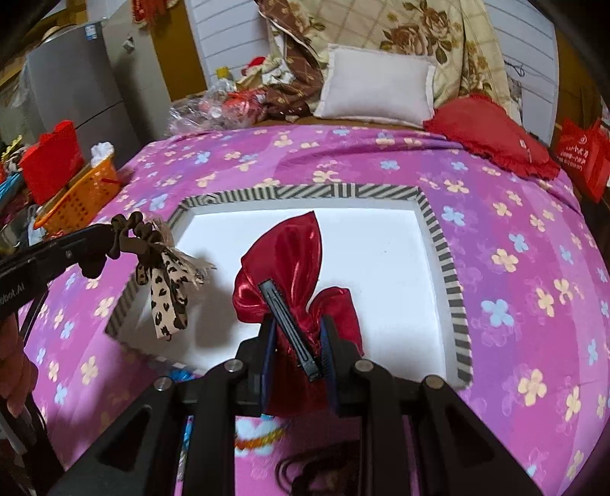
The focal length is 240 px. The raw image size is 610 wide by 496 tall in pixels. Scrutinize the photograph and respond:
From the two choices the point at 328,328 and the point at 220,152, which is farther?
the point at 220,152

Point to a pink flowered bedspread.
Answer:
(495, 214)

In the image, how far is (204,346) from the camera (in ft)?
0.634

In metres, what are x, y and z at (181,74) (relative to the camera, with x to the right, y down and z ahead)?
(-0.650, -1.071, 0.904)

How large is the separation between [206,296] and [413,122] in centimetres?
73.2

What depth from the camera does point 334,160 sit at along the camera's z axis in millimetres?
380

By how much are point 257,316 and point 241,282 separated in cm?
2.1

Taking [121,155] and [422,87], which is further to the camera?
[121,155]

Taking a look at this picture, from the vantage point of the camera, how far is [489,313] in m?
0.163

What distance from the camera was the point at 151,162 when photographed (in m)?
0.592

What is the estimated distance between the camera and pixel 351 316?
0.125 meters

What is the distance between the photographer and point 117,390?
0.165 metres

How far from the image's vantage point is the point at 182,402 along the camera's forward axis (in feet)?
0.202

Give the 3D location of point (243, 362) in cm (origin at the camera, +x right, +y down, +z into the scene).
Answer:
(-1.9, 3.8, 7.9)

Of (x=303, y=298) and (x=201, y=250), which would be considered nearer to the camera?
(x=303, y=298)

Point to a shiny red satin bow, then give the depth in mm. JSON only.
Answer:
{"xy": [290, 260], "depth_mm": 116}

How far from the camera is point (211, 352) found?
188 mm

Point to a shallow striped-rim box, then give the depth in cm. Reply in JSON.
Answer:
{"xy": [439, 229], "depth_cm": 19.4}

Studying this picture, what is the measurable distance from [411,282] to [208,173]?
425mm

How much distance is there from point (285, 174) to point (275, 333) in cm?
31.9
